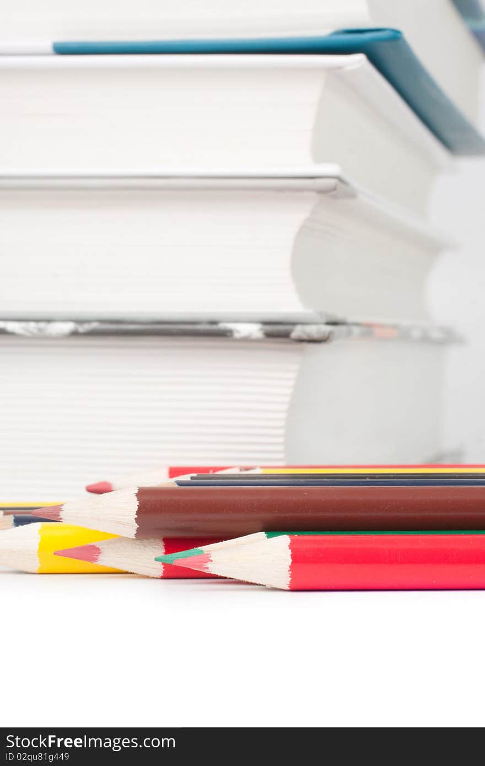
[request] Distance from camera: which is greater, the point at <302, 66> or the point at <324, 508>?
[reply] The point at <302, 66>.
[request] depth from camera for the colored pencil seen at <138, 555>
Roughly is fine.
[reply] 7 inches.
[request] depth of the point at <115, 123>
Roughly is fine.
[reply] 10 inches.
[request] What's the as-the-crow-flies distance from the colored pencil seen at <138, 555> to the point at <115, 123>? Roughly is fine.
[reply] 4 inches.
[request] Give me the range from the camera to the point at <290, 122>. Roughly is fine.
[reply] 10 inches.
